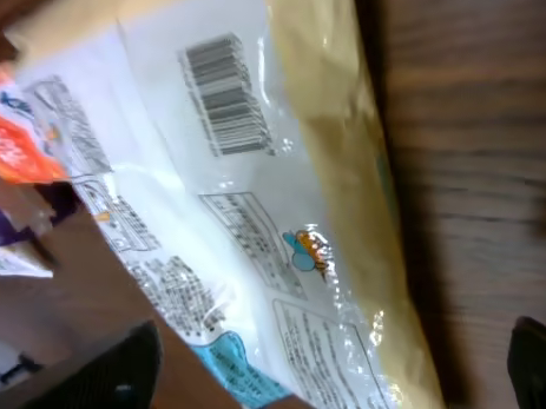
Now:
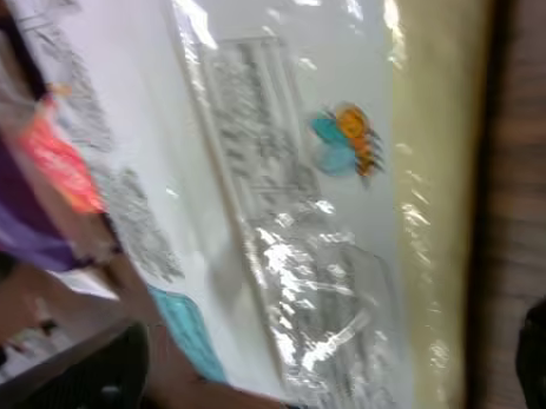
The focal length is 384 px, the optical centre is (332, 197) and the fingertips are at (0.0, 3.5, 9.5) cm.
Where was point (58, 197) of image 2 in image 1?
out of view
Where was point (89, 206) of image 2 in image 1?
[25, 178]
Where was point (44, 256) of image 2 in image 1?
out of view
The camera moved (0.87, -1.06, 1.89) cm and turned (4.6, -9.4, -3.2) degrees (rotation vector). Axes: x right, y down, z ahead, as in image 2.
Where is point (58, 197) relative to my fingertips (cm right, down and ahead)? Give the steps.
Same point in image 1: out of view, so can't triangulate
Depth ≈ 19.3 cm
Right of the camera ≈ -14.0 cm
Down from the camera ≈ 0.0 cm
Offset = (right, down, depth) - fingertips = (-14.0, 0.0, 19.3) - (0.0, 3.5, 9.5) = (-14.0, -3.5, 9.8) cm
Between the fingers? no
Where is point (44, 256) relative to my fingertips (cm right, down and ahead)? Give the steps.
Same point in image 1: out of view, so can't triangulate
Depth ≈ 19.5 cm
Right of the camera ≈ -14.9 cm
Down from the camera ≈ 3.0 cm
Offset = (right, down, depth) - fingertips = (-14.9, 3.0, 19.5) - (0.0, 3.5, 9.5) = (-14.9, -0.5, 10.0) cm
Between the fingers? no
